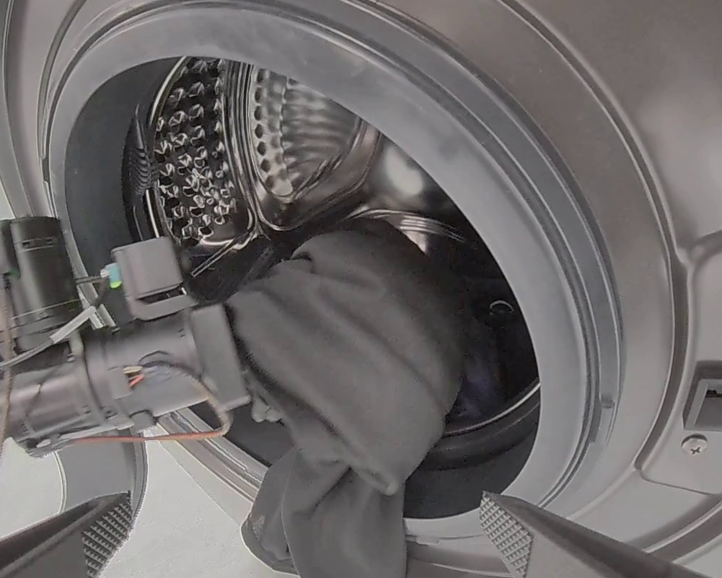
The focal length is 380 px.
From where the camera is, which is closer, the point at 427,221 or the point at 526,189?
the point at 526,189

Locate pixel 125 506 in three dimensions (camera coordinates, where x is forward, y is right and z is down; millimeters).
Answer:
(78, -62, 59)

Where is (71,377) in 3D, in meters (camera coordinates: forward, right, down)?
(0.149, -0.144, 0.044)

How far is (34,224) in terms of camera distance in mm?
143

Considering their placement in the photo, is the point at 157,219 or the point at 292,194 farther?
the point at 292,194

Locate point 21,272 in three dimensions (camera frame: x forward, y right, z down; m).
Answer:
(0.137, -0.163, -0.010)

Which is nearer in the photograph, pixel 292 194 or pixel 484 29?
pixel 484 29

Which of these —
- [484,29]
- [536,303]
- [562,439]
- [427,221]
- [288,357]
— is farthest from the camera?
[427,221]

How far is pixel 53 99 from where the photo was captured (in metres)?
0.125

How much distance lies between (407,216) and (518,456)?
29.3 centimetres

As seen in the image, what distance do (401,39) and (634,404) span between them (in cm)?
11.5

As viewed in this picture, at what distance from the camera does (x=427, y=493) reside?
0.225 m

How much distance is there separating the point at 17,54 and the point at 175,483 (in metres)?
0.852

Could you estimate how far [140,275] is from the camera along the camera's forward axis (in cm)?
17.4

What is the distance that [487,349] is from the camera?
329 millimetres

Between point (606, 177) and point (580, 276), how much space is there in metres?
0.024

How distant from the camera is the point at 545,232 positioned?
83 mm

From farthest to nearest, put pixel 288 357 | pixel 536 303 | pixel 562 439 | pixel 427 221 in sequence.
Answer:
pixel 427 221
pixel 288 357
pixel 562 439
pixel 536 303

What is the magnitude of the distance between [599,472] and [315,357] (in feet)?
0.416

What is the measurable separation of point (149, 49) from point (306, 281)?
0.119 meters

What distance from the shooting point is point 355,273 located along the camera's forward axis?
0.182 m

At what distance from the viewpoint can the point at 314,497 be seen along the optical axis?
225 millimetres

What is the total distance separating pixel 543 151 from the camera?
76 mm
